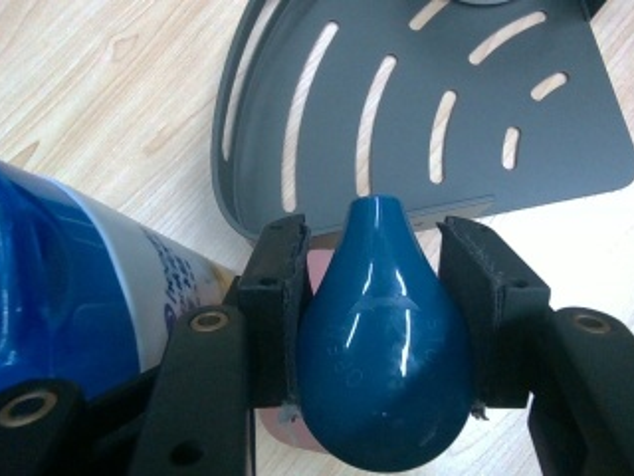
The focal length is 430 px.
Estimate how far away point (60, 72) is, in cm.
25.0
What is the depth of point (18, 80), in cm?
24.9
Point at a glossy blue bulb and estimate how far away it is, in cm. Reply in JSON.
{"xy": [383, 342], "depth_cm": 8.2}
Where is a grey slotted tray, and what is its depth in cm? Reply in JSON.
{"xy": [575, 153], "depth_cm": 23.7}
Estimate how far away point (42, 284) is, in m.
0.065
